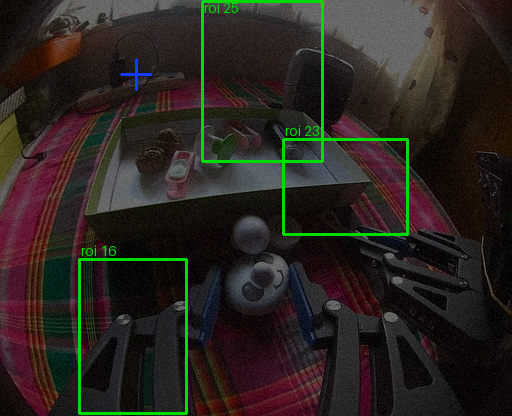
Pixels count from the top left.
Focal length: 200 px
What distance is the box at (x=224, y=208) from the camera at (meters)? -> 0.129 m
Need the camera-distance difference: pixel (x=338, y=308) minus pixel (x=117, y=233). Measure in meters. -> -0.040 m
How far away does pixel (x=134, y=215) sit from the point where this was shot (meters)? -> 0.106 m
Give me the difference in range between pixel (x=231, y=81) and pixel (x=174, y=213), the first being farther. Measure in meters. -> 0.299 m
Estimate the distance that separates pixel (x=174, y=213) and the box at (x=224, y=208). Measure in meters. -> 0.033 m
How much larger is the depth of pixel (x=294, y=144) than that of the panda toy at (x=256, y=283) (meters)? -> 0.101 m
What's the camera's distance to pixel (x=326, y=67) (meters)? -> 0.230 m
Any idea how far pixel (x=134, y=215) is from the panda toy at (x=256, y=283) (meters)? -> 0.084 m
